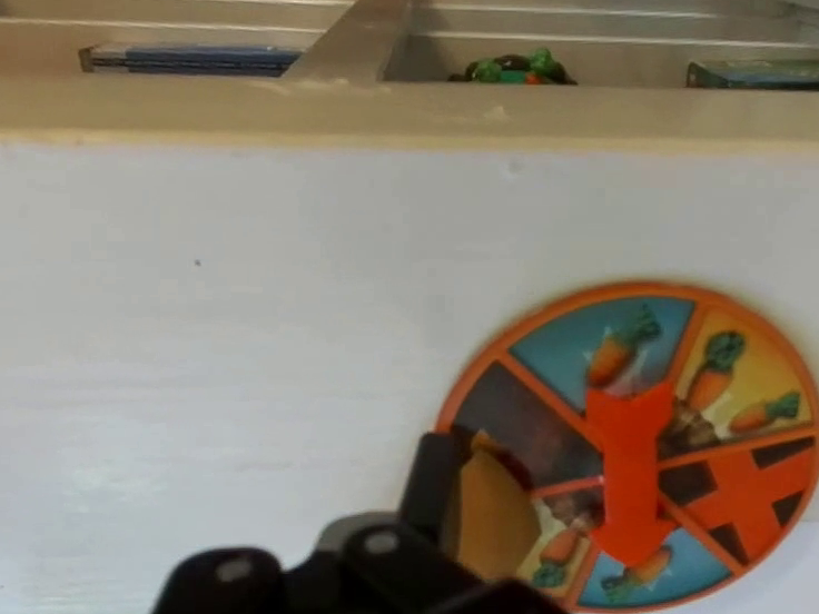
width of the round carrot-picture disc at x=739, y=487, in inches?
2.9 inches
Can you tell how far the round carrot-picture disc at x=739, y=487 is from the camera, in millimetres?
208 millimetres
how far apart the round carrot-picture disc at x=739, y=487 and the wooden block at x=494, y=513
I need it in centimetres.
6.4 centimetres
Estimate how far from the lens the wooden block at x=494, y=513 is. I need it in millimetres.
190 millimetres
